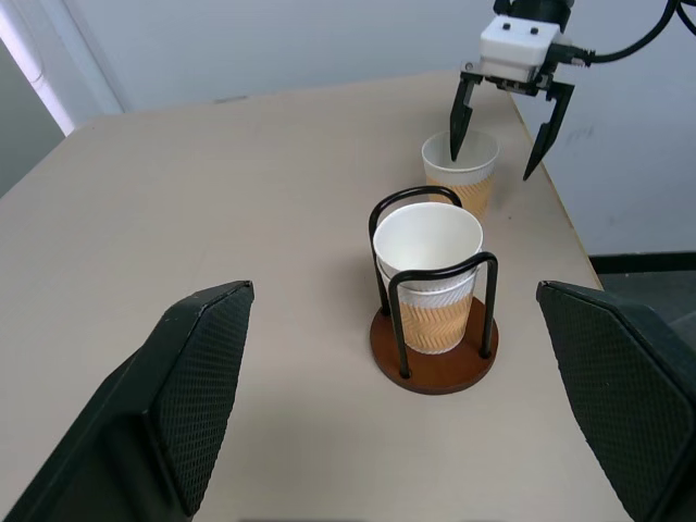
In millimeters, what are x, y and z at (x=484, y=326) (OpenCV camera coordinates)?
(96, 45, 305)

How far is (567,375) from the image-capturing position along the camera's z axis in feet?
0.301

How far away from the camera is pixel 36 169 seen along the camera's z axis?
0.705 meters

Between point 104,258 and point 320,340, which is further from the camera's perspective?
point 104,258

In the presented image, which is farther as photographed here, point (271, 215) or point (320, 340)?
point (271, 215)

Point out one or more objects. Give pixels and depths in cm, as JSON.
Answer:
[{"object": "stacked paper cup", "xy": [427, 239], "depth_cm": 30.8}]

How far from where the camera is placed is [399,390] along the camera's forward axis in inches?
12.64

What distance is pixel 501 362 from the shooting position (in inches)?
12.79

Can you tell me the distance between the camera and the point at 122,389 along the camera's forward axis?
61 mm

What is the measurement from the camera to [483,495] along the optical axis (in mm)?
265

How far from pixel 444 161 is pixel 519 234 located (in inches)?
4.06

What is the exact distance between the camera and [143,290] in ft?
1.444

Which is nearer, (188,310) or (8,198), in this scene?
(188,310)

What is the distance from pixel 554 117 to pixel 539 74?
2.17 inches

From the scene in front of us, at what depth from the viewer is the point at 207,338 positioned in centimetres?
7.6

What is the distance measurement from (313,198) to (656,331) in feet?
1.467

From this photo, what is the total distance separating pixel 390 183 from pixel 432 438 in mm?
291

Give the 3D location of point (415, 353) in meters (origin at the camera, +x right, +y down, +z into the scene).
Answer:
(0.051, 0.069, 0.326)
